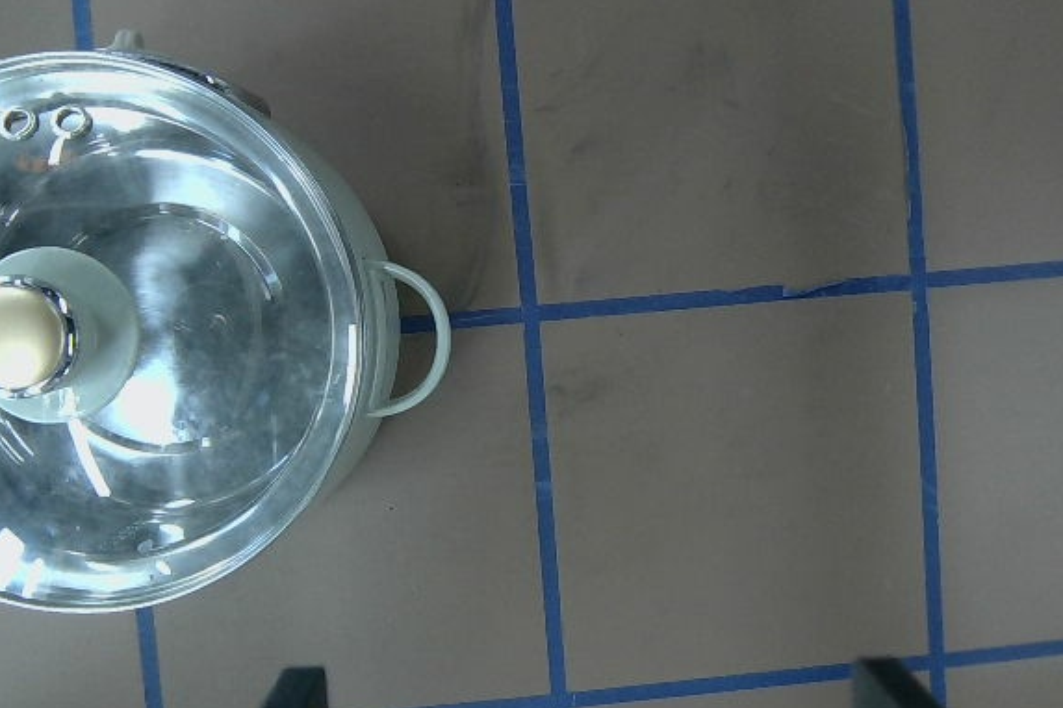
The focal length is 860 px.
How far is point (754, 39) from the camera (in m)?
0.51
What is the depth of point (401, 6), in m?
0.49
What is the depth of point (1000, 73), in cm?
51.6
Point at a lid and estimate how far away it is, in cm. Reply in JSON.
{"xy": [80, 225], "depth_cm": 41.0}
